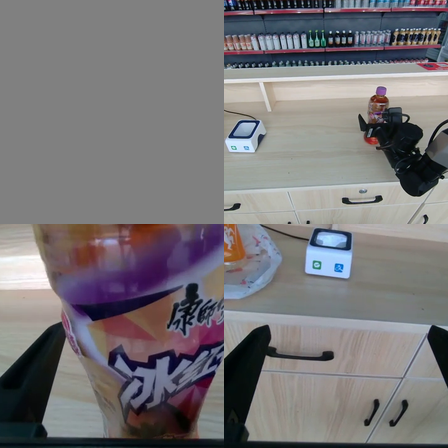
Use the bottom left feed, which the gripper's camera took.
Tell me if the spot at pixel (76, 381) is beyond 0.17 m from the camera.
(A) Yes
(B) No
(A) Yes
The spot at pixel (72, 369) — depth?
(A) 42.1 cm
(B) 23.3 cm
(B) 23.3 cm
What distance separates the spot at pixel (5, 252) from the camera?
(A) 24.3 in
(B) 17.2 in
(B) 17.2 in
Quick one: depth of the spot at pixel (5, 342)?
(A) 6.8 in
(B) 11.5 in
(B) 11.5 in
